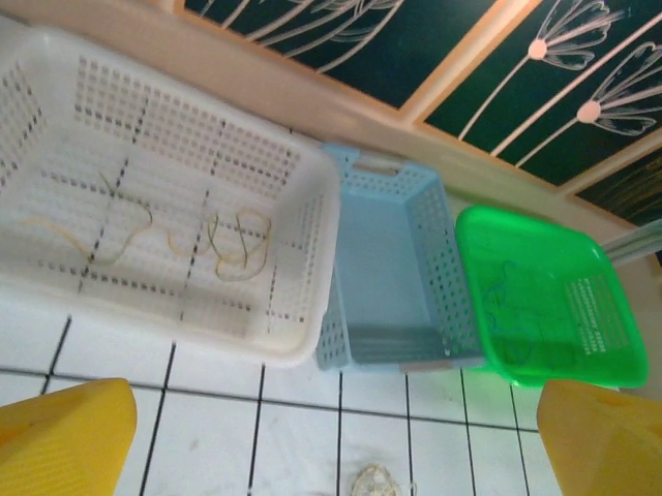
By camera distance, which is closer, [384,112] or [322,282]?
[322,282]

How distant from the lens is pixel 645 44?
48.8 centimetres

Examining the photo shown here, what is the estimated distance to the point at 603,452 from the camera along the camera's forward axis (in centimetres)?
7.3

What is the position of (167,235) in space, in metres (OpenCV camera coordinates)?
(-0.184, -0.017, 0.463)

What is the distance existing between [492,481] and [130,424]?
1.916ft

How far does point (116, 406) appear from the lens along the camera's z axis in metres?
0.09

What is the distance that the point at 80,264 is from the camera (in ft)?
1.34

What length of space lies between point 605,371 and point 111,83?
2.613 ft

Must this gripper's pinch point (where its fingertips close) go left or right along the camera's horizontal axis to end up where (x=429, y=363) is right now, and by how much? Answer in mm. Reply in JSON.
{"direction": "right", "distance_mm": 114}

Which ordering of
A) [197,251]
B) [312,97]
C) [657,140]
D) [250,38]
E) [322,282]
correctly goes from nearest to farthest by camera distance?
[322,282] → [197,251] → [250,38] → [312,97] → [657,140]

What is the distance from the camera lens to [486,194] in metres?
0.75

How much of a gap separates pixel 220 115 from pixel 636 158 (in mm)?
650

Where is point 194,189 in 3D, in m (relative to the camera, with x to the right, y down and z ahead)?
(-0.165, -0.075, 0.503)

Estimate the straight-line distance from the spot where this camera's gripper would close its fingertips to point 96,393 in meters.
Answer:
0.05

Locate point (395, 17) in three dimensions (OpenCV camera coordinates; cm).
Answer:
(7.7, -27.1, 47.1)

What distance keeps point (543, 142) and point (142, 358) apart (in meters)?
0.63

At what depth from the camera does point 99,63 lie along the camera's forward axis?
41.1 cm

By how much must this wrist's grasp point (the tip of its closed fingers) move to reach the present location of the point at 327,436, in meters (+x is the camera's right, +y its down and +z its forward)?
(-0.003, 0.177, 0.367)

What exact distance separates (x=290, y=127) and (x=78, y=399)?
588 millimetres

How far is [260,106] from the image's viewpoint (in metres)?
0.59

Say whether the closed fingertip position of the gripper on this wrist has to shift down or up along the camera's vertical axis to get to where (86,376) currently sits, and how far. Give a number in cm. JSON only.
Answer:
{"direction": "down", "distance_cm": 8.4}

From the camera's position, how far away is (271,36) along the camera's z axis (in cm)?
49.9

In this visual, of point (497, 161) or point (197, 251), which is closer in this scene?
point (197, 251)

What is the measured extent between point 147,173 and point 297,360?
0.951ft

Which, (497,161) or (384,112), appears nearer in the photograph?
(384,112)

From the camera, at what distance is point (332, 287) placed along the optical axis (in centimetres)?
46.7

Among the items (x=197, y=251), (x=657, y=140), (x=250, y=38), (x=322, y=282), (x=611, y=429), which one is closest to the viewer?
(x=611, y=429)
